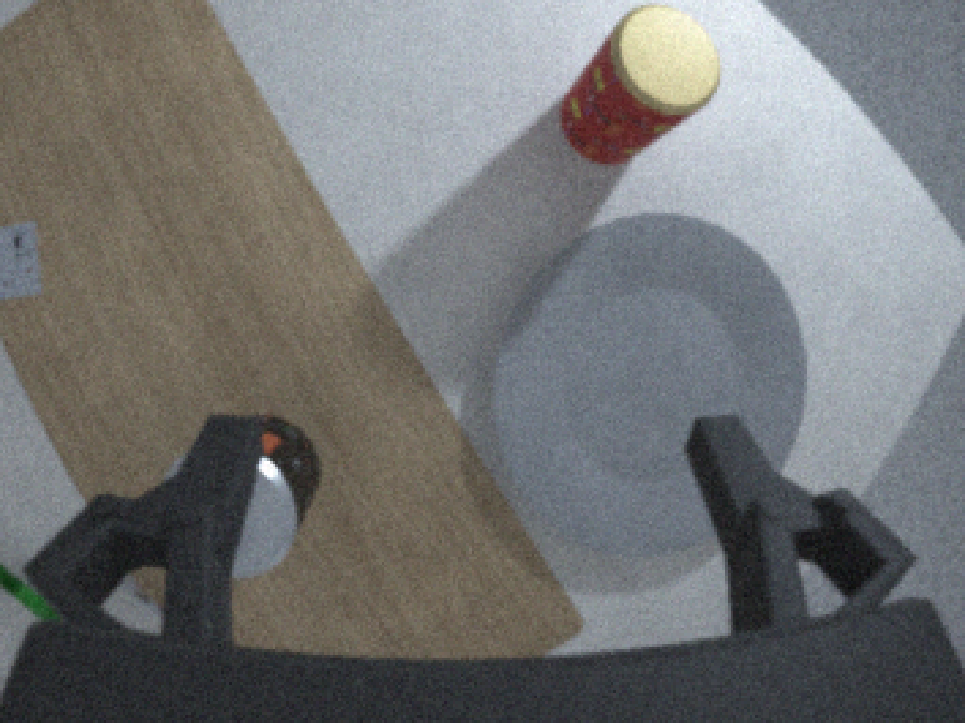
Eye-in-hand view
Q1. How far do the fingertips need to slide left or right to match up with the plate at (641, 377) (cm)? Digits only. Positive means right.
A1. 13.5

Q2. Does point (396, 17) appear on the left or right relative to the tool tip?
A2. left

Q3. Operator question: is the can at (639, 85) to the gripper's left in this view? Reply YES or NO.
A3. NO

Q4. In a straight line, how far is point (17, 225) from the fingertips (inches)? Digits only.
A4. 17.0

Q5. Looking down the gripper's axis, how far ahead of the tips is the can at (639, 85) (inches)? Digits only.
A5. 9.0

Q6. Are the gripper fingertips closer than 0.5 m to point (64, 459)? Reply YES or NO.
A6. YES

